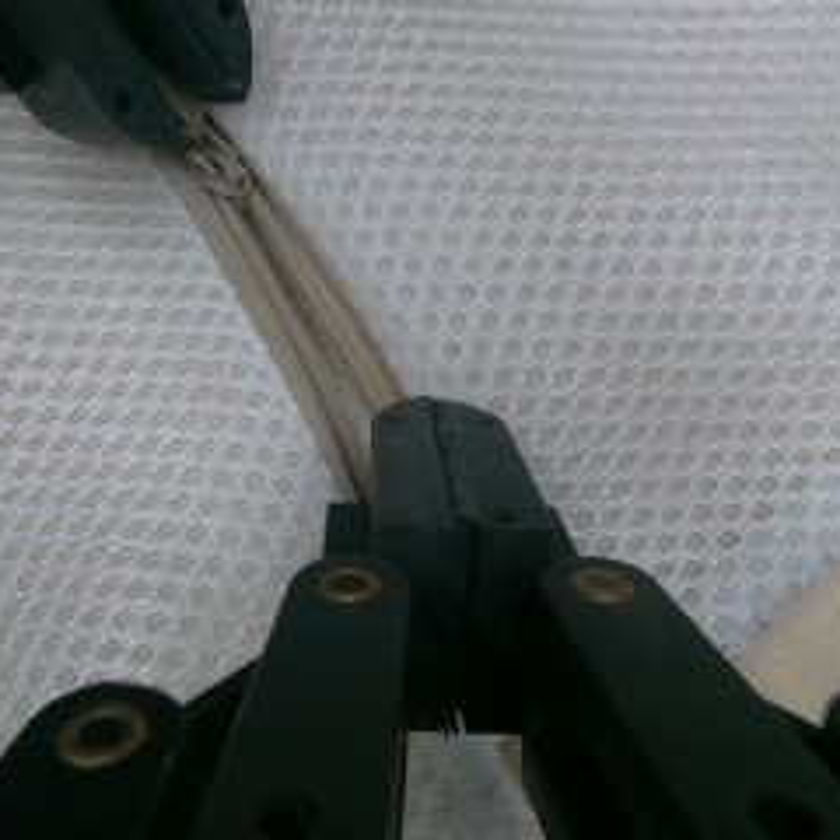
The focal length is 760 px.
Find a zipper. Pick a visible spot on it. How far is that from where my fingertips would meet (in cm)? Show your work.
Where the fingertips would meet: at (426, 463), depth ≈ 11.2 cm
Zipper: at (309, 323), depth ≈ 11.8 cm
Forward = object depth − fingertip depth = 11.8 − 11.2 = 0.6 cm
Right of the fingertips ≈ -1.8 cm
Down from the fingertips ≈ -2.1 cm
Straight-line distance = √(forward² + right² + down²) = √(0.6² + (-1.8)² + (-2.1)²) = 2.8 cm
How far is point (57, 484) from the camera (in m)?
0.114
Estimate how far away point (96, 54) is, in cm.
9.8
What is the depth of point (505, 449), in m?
0.083
